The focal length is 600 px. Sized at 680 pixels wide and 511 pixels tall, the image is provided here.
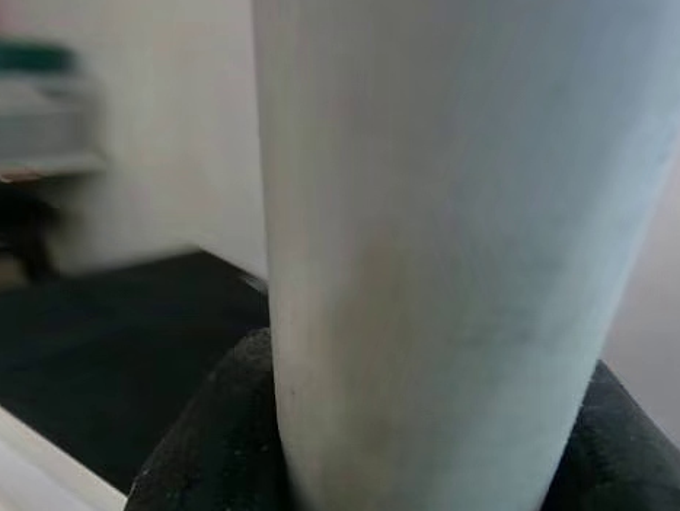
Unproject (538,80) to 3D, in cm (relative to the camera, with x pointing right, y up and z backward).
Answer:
(1.6, 1.4, -4.8)

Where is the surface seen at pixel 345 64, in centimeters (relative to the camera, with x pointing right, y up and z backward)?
(0.0, 1.6, -5.1)

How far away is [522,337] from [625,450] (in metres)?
0.02

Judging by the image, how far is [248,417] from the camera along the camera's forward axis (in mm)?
66

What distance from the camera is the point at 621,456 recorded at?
60 mm

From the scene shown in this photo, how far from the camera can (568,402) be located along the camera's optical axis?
0.06 m

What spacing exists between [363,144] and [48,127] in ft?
3.24

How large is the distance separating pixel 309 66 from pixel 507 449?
0.130 ft

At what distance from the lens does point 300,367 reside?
5.8 centimetres

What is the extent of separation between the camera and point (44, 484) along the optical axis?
357mm

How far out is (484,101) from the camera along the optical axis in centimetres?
4.9

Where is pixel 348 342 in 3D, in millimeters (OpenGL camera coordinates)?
(1, -8, -54)

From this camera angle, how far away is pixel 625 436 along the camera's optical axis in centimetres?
6.2

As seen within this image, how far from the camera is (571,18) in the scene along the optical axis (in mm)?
46

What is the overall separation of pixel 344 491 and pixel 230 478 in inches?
0.46

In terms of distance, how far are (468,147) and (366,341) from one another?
1.9 centimetres

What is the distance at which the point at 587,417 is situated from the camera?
0.07 m

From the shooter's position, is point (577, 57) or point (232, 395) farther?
point (232, 395)
